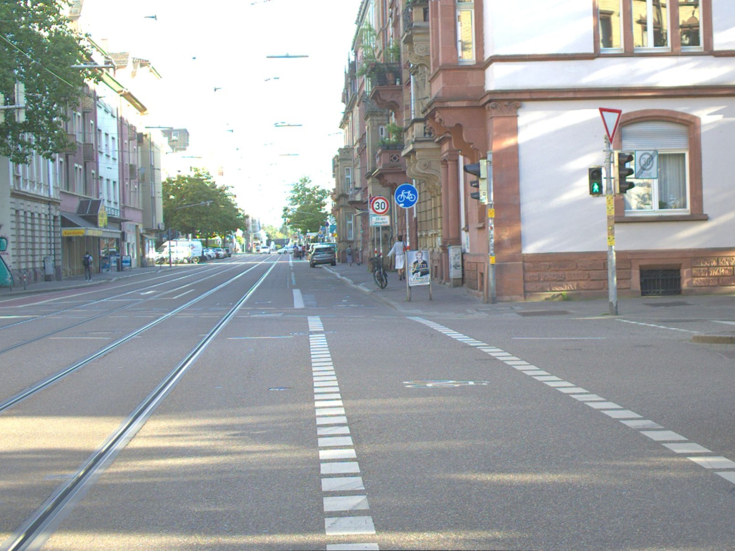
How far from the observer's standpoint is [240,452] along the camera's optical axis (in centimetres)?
1134

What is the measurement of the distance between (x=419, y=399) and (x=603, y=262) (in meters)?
22.4

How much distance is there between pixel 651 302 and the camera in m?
34.2

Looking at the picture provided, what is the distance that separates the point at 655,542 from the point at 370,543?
141 centimetres

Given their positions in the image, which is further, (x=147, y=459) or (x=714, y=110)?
(x=714, y=110)

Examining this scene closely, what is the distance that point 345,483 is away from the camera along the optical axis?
9683mm

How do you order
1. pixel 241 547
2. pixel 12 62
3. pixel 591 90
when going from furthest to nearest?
pixel 12 62, pixel 591 90, pixel 241 547

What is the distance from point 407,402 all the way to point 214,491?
16.0ft

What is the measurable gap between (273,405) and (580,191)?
2289cm

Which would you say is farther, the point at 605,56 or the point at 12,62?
the point at 12,62

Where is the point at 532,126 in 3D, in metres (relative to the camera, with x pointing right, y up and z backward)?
(3.82, 3.43, -36.38)

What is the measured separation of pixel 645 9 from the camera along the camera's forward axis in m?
36.6

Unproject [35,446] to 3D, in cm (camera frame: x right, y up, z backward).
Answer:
(-258, -132, -1229)

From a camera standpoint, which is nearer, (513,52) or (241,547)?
(241,547)

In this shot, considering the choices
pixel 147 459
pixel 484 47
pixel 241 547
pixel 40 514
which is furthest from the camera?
pixel 484 47

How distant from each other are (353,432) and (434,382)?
4.21 meters

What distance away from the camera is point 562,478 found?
9.76m

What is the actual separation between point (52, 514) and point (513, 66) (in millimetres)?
28479

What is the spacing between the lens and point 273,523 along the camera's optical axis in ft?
27.8

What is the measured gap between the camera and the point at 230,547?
780 cm

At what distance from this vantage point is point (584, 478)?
9784 mm

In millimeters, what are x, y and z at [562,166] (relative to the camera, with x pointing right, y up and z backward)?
(4523, 2515, -36471)

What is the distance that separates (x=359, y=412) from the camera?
1363 cm
